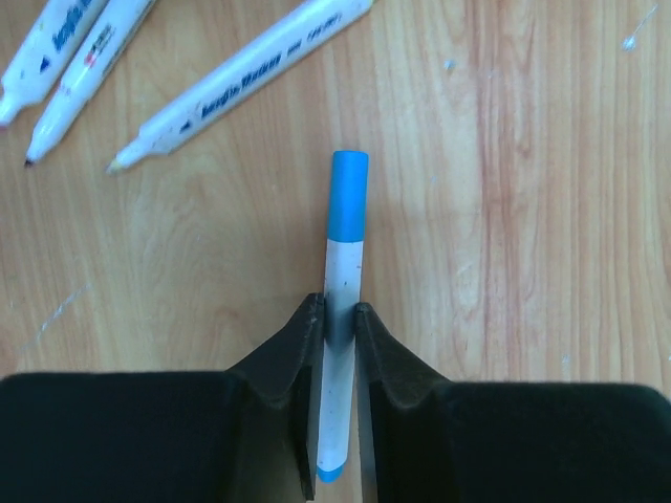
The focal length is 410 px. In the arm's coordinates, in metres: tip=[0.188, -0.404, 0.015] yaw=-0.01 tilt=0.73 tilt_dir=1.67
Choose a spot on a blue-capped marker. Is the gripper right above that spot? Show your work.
Blue-capped marker: pixel (346, 231)
Spot straight below the gripper: (339, 306)
Error right in the picture ≈ 0.003 m
Error up in the picture ≈ 0.028 m
Picture right, in the arm's axes = (cos(yaw), sin(yaw)) = (cos(-0.01), sin(-0.01)) = (1.000, -0.010)
Picture up, in the arm's axes = (-sin(yaw), cos(yaw)) = (0.010, 1.000)
Move = error right × picture right + error up × picture up = 0.003 × (1.000, -0.010) + 0.028 × (0.010, 1.000) = (0.003, 0.028) m
Target = tip + move = (0.188, -0.404) + (0.003, 0.028) = (0.191, -0.376) m
Length of the move = √(0.003² + 0.028²) = 0.028 m
Lined up (within 0.02 m)? 0.028 ≥ 0.02, so no
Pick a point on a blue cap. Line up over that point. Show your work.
Blue cap: pixel (348, 173)
Spot straight below the gripper: (339, 306)
Error right in the picture ≈ 0.003 m
Error up in the picture ≈ 0.047 m
Picture right, in the arm's axes = (cos(yaw), sin(yaw)) = (cos(-0.01), sin(-0.01)) = (1.000, -0.010)
Picture up, in the arm's axes = (-sin(yaw), cos(yaw)) = (0.010, 1.000)
Move = error right × picture right + error up × picture up = 0.003 × (1.000, -0.010) + 0.047 × (0.010, 1.000) = (0.003, 0.047) m
Target = tip + move = (0.188, -0.404) + (0.003, 0.047) = (0.191, -0.357) m
Length of the move = √(0.003² + 0.047²) = 0.047 m
Already lined up (within 0.02 m)? 0.047 ≥ 0.02, so no
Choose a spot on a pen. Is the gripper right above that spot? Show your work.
Pen: pixel (316, 20)
Spot straight below the gripper: (339, 306)
Error right in the picture ≈ -0.009 m
Error up in the picture ≈ 0.095 m
Picture right, in the arm's axes = (cos(yaw), sin(yaw)) = (cos(-0.01), sin(-0.01)) = (1.000, -0.010)
Picture up, in the arm's axes = (-sin(yaw), cos(yaw)) = (0.010, 1.000)
Move = error right × picture right + error up × picture up = -0.009 × (1.000, -0.010) + 0.095 × (0.010, 1.000) = (-0.008, 0.095) m
Target = tip + move = (0.188, -0.404) + (-0.008, 0.095) = (0.180, -0.309) m
Length of the move = √((-0.008)² + 0.095²) = 0.095 m
Lined up (within 0.02 m)? 0.095 ≥ 0.02, so no
